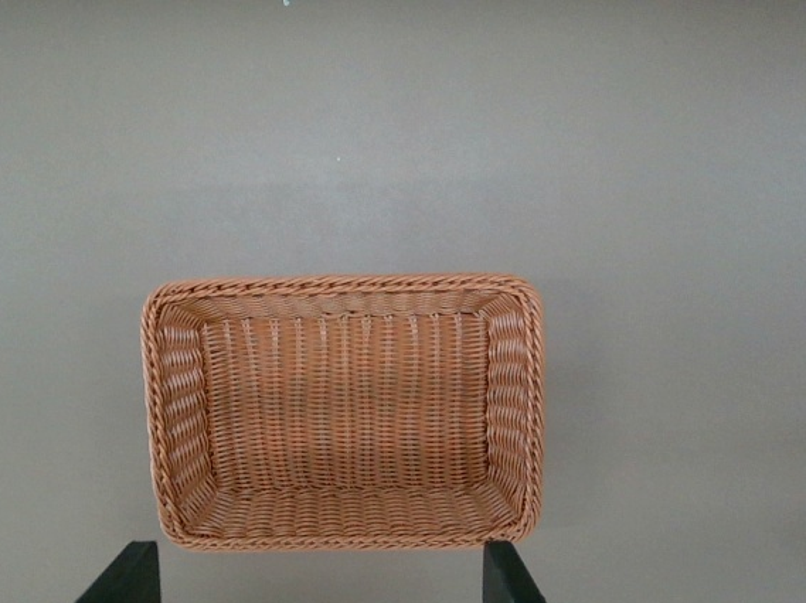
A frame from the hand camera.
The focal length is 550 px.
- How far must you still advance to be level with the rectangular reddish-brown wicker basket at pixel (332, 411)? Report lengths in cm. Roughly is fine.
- 37 cm
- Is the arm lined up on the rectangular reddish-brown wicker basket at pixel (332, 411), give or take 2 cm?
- no
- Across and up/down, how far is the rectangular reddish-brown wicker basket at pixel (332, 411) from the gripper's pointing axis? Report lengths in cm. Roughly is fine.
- left 1 cm; down 3 cm
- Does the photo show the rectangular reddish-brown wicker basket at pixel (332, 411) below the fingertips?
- no
